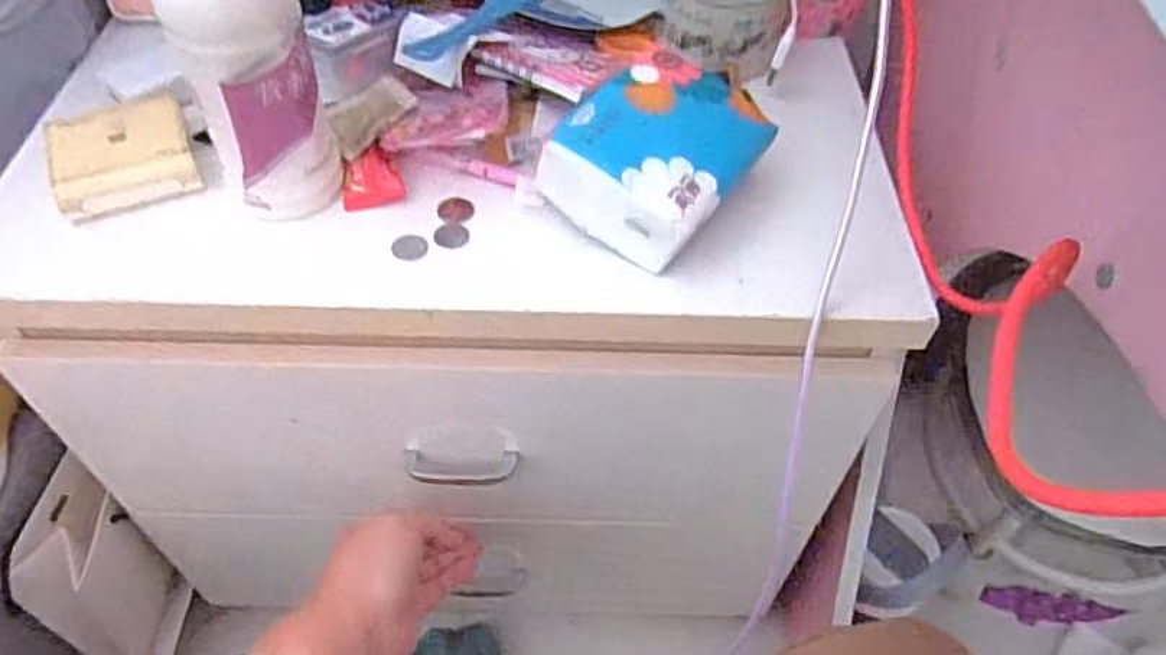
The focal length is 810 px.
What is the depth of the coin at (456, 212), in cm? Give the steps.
Edges: (436, 210), (475, 210)
Physical size ≈ 2.1 cm
Size in pixels = 475 - 436 = 39 px
Depth = focal length · physical size / size in pixels = 810 · 2.1 / 39 = 43.6 cm
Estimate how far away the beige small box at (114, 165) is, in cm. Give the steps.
Edges: (48, 177), (188, 139)
Physical size ≈ 8.0 cm
Size in pixels = √((188 - 48)² + (177 - 139)²) = 145 px
Depth = focal length · physical size / size in pixels = 810 · 8.0 / 145 = 44.7 cm
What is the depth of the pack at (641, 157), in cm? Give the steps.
Edges: (721, 76), (584, 233)
Physical size ≈ 11.0 cm
Size in pixels = √((721 - 584)² + (233 - 76)²) = 208 px
Depth = focal length · physical size / size in pixels = 810 · 11.0 / 208 = 42.8 cm
